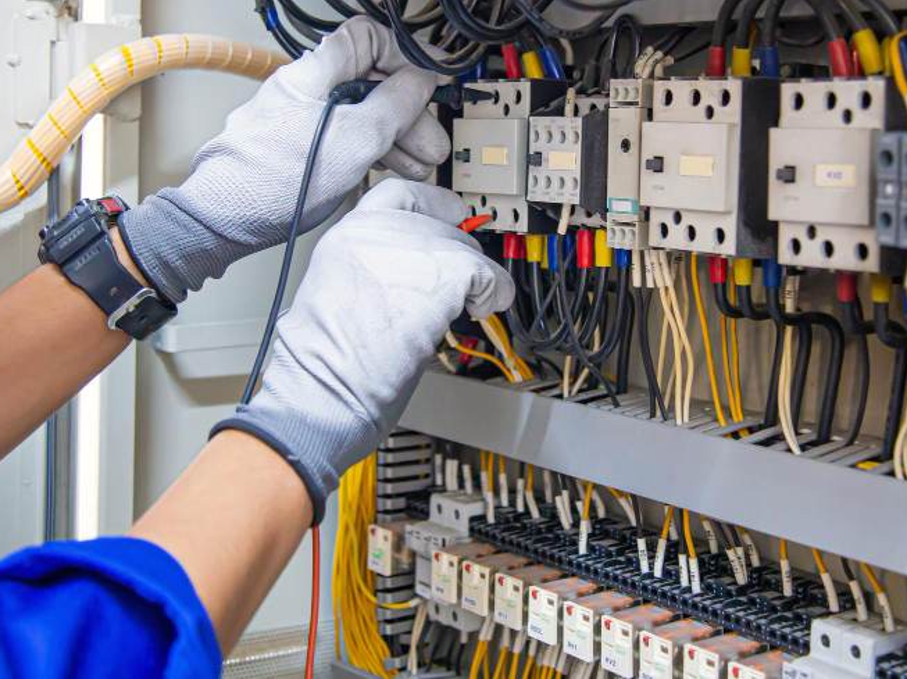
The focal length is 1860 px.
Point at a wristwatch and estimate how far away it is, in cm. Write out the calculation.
Pixel: (103, 267)
Edges: (64, 215), (150, 332)
Apparent size = sqrt((150 - 64)^2 + (332 - 215)^2) = 145 px
True size: about 8.1 cm
Distance from the camera = focal length * true size / apparent size = 1860 * 8.1 / 145 = 103.9 cm
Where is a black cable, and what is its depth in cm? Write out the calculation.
Pixel: (289, 246)
Edges: (247, 401), (336, 88)
Apparent size = sqrt((336 - 247)^2 + (401 - 88)^2) = 325 px
True size: about 17.9 cm
Distance from the camera = focal length * true size / apparent size = 1860 * 17.9 / 325 = 102.4 cm
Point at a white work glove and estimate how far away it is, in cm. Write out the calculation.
Pixel: (367, 328)
Edges: (286, 458), (453, 195)
Apparent size = sqrt((453 - 286)^2 + (458 - 195)^2) = 312 px
True size: about 15.8 cm
Distance from the camera = focal length * true size / apparent size = 1860 * 15.8 / 312 = 94.2 cm
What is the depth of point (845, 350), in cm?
103.8
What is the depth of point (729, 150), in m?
0.959
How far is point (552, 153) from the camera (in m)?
1.063
